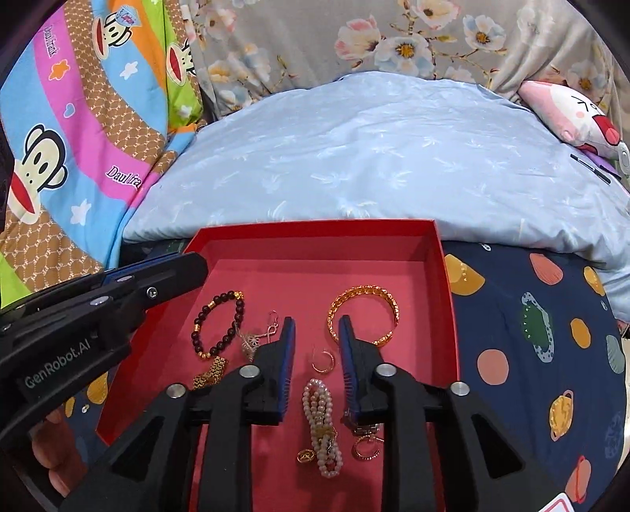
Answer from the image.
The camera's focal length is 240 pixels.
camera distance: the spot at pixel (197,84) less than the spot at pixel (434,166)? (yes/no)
no
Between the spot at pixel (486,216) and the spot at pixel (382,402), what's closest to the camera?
the spot at pixel (382,402)
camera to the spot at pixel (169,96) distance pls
57.6 cm
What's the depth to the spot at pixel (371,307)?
19.7 cm
